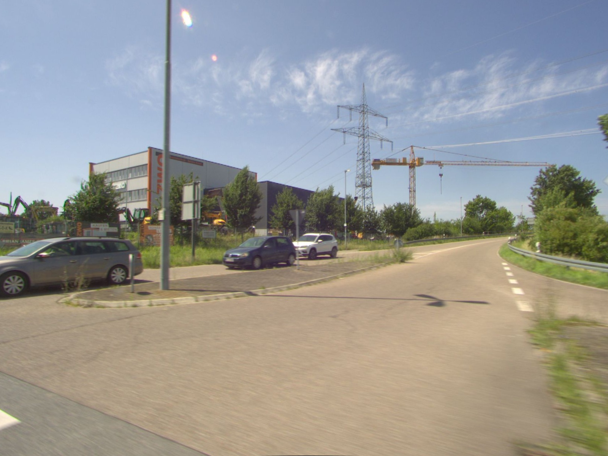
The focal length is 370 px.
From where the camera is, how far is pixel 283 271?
589 inches

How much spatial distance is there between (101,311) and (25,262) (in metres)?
3.66

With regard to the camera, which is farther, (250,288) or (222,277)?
(222,277)

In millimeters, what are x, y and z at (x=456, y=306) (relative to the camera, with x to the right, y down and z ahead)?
(3637, 1795, 8846)

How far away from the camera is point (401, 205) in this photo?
76.0m

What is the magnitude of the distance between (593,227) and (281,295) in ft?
96.8

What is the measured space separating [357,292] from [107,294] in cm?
659

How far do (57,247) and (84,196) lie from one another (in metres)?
17.1

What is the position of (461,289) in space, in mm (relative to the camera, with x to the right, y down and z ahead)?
(5016, 1885, 11806)

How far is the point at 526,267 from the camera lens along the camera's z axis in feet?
63.8

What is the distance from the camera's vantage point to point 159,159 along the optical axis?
55.7 metres

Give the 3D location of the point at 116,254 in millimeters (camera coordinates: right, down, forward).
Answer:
(-5814, 808, 11632)

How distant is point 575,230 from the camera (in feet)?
93.9

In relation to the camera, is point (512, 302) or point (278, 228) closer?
point (512, 302)

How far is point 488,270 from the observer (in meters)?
19.0

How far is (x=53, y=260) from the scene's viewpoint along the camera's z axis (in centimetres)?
1013

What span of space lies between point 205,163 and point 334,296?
5695 cm

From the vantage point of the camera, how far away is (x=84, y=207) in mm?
25691

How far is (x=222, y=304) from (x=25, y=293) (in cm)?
549

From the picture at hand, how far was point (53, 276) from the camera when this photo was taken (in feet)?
33.1

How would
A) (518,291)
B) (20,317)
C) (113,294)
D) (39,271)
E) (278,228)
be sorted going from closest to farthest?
(20,317)
(113,294)
(39,271)
(518,291)
(278,228)

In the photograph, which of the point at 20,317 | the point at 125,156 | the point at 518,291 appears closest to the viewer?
the point at 20,317

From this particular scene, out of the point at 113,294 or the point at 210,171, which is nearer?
the point at 113,294
